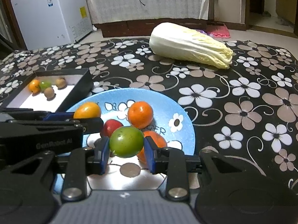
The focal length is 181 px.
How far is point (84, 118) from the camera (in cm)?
19.9
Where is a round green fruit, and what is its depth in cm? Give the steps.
Pixel: (126, 142)
Edges: (126, 126), (126, 158)
Apparent span = 158 - 126 = 32 px
True span ≈ 2.6 cm
Depth = focal length × true span / apparent span = 181 × 2.6 / 32 = 14.7 cm
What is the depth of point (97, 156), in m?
0.100
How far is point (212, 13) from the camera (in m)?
1.689
